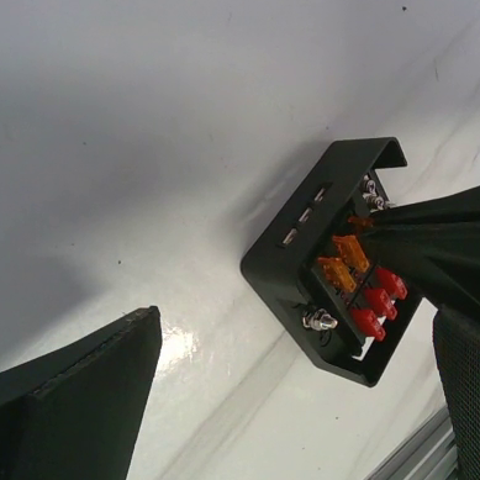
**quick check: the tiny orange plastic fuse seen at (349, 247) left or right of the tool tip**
From what I can see, right.

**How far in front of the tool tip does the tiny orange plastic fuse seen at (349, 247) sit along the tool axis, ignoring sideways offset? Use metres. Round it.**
Approx. 0.05 metres.

